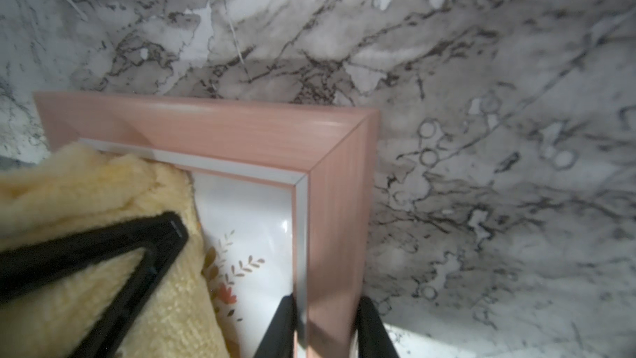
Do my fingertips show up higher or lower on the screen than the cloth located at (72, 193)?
lower
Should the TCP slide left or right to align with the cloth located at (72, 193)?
left
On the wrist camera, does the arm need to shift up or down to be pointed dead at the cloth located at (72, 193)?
up
